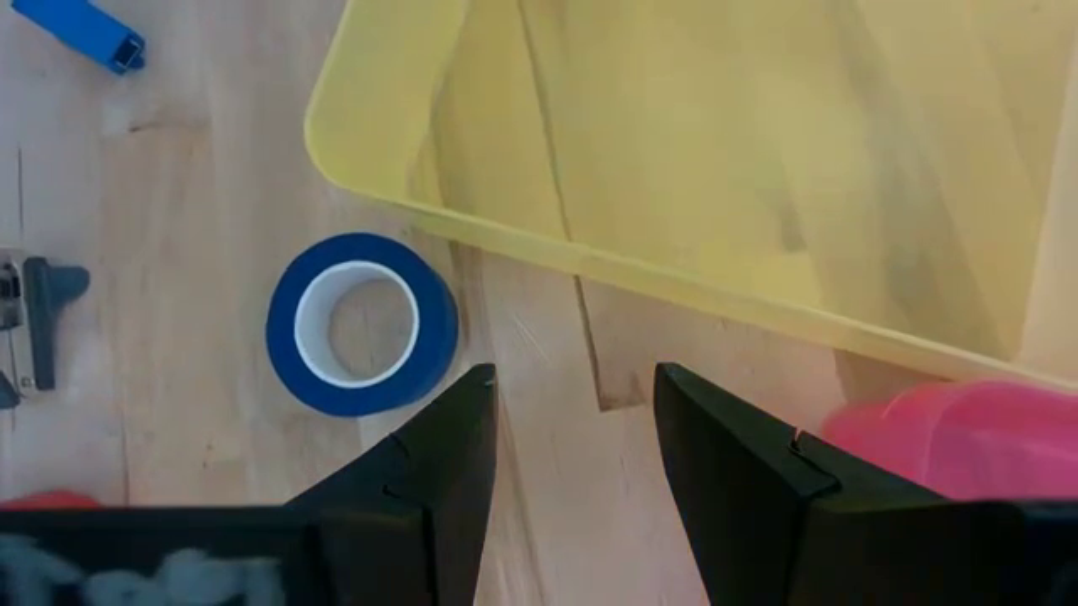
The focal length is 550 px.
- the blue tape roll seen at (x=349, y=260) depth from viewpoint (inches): 7
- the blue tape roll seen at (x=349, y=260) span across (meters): 0.06
